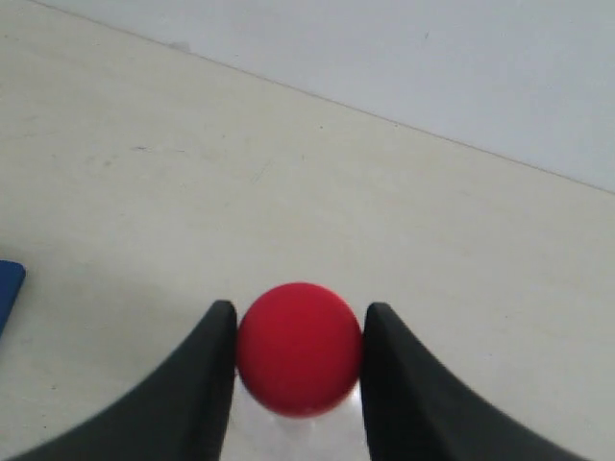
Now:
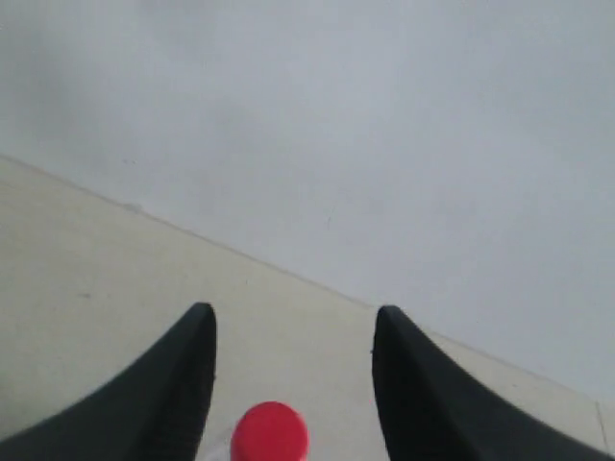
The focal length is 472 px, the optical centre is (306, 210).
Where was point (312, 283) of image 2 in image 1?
[401, 125]
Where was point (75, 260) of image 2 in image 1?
[122, 112]
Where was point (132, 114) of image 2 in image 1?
out of view
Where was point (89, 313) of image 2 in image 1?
[147, 170]
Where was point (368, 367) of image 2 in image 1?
[474, 218]
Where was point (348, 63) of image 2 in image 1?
out of view
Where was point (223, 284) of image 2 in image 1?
[294, 132]
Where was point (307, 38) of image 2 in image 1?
out of view
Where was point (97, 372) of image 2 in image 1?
[164, 233]
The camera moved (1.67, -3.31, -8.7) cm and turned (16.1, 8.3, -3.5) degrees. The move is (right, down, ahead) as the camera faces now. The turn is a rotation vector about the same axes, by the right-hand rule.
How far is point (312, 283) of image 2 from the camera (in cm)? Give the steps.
In image 1: (401, 125)
Lens distortion: small
Without the rotation = (401, 125) rotated by (-16.1, -8.3, 3.5) degrees = (331, 263)
Shift in y = 263 - 283 = -20 px
Pixels from centre = 263 - 210 = 53 px
Depth = (focal length * move down - pixels from centre * move ahead) / shift = (472 * (-3.31) - 53 * (-8.7)) / (-20) = (-1562.32 - (-461.1)) / (-20) = -1101.22 / (-20) = 55.1 cm
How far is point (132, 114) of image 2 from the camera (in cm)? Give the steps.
In image 1: out of view, so can't triangulate
Estimated depth ~ 46.6 cm
